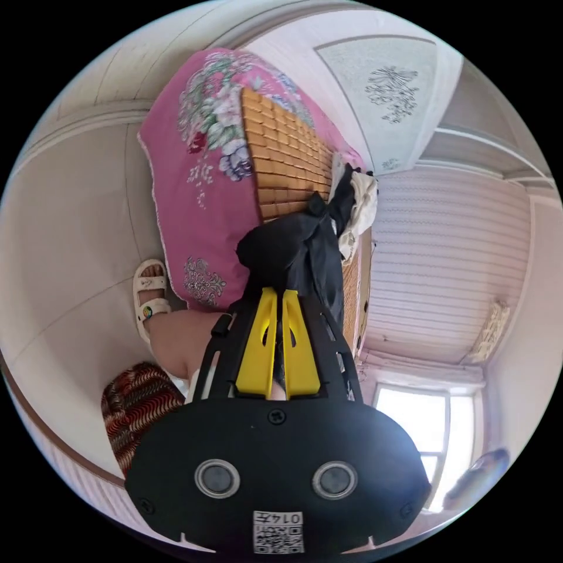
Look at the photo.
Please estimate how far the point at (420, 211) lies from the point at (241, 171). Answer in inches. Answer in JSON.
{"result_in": 84.3}
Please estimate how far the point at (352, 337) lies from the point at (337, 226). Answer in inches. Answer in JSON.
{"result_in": 41.0}
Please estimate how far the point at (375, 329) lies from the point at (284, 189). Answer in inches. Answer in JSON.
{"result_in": 105.5}
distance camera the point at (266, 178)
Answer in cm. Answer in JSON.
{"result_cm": 22.9}
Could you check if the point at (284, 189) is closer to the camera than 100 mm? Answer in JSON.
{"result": false}
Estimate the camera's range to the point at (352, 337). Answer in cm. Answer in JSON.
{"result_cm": 122.9}
